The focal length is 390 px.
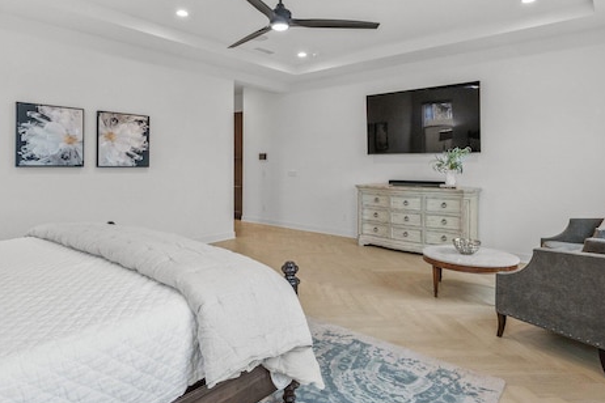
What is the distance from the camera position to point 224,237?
605cm

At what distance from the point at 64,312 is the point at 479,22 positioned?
4970 mm

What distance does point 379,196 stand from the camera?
225 inches

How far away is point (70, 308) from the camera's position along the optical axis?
139 centimetres

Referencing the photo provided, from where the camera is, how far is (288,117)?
7.15 m

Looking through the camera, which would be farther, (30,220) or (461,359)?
(30,220)

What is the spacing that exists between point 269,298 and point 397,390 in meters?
0.98

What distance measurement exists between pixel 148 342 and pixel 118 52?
428 cm

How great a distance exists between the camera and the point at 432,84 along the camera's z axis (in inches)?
220

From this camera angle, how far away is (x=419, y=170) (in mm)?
5779

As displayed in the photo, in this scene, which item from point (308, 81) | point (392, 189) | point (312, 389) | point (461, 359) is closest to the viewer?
point (312, 389)

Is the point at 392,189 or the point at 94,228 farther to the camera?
the point at 392,189

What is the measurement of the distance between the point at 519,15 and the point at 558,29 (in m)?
0.49

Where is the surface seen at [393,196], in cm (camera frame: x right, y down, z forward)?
(122, -8, 553)

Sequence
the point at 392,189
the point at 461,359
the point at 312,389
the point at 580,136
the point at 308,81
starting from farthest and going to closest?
the point at 308,81 > the point at 392,189 > the point at 580,136 > the point at 461,359 > the point at 312,389

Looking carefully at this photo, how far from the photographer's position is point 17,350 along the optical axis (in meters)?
1.09

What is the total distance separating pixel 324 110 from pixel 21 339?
19.8 ft

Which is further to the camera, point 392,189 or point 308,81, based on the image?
point 308,81

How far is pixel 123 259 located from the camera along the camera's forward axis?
6.15 ft

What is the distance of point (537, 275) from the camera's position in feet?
8.59

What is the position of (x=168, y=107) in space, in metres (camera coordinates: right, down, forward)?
(-1.83, -1.27, 5.12)

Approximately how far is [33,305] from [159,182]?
3.89 metres

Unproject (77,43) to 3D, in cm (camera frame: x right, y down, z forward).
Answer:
(-255, -179, 414)
